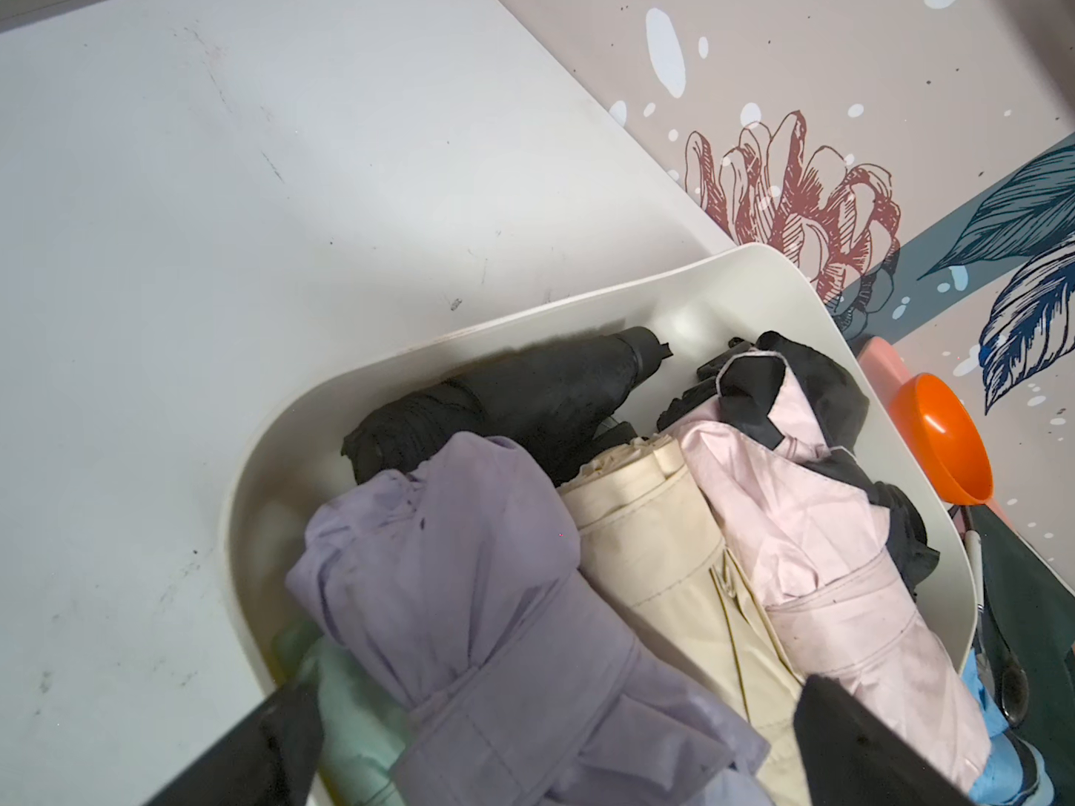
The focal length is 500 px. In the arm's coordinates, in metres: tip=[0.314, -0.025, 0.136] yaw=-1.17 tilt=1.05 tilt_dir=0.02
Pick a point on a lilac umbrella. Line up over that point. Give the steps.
Lilac umbrella: pixel (473, 599)
Where the gripper would land: (486, 698)
Gap right in the image ≈ -0.007 m
Gap up in the image ≈ 0.020 m
Image right, in the arm's axes = (cos(yaw), sin(yaw)) = (cos(-1.17), sin(-1.17)) = (0.390, -0.921)
Image up, in the arm's axes = (-sin(yaw), cos(yaw)) = (0.921, 0.390)
Move = gap right × image right + gap up × image up = -0.007 × (0.390, -0.921) + 0.020 × (0.921, 0.390) = (0.016, 0.014) m
New position = tip + move = (0.314, -0.025) + (0.016, 0.014) = (0.330, -0.011) m
Distance to move = √(0.016² + 0.014²) = 0.021 m
Lined up before the move (within 0.02 m)? 0.021 ≥ 0.02, so no
